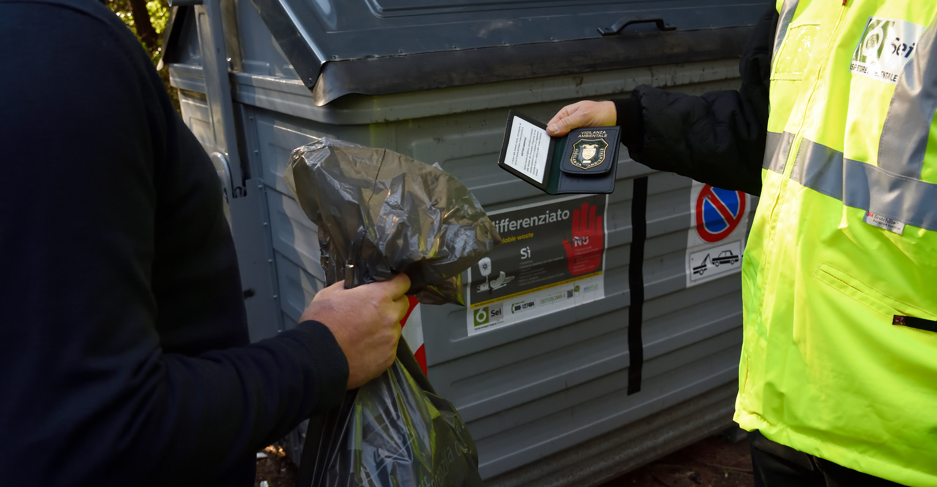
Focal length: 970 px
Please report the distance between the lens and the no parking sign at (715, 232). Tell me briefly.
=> The distance between the lens and the no parking sign at (715, 232) is 87.8 in.
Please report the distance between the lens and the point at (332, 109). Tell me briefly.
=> The distance between the lens and the point at (332, 109) is 66.0 in.
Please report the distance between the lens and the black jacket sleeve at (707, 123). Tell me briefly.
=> The distance between the lens and the black jacket sleeve at (707, 123) is 63.3 in.
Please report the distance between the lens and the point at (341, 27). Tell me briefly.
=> The distance between the lens and the point at (341, 27) is 67.8 in.
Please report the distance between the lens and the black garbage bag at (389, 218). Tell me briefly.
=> The distance between the lens and the black garbage bag at (389, 218) is 50.3 in.
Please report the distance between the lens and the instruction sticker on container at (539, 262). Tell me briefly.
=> The distance between the lens and the instruction sticker on container at (539, 262) is 75.7 in.
